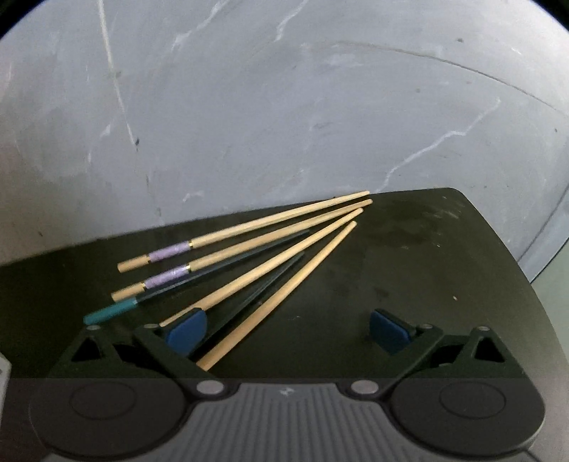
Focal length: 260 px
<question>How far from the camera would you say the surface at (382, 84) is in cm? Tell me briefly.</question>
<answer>Estimated at 17.1 cm.</answer>
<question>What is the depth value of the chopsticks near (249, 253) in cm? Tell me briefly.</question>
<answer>Estimated at 20.3 cm.</answer>
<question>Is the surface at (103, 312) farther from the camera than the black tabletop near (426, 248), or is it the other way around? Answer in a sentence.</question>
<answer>I'd go with the black tabletop near (426, 248).</answer>
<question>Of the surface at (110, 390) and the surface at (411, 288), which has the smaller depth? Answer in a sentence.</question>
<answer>It looks like the surface at (110, 390) is nearer.</answer>
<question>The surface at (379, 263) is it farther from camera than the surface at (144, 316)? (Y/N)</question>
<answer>Y</answer>
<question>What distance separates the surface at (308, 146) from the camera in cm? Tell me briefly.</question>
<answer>Estimated at 20.3 cm.</answer>
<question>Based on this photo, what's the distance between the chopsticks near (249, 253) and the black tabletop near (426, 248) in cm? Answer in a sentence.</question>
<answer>That's roughly 14.8 cm.</answer>
